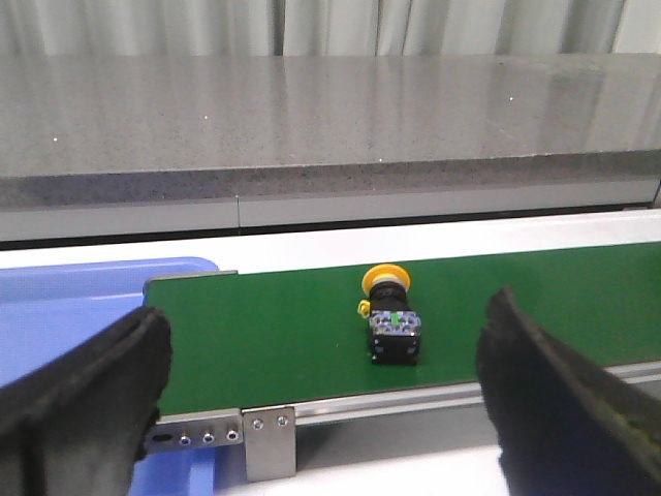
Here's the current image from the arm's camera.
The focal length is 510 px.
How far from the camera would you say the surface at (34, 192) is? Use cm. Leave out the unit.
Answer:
56.9
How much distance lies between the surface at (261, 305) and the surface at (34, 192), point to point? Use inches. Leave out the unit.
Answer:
13.0
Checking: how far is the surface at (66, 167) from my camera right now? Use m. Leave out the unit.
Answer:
0.579
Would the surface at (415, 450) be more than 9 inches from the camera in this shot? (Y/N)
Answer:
Y
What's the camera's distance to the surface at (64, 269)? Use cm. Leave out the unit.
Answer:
51.1
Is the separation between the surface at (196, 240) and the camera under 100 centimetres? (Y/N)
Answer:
Y
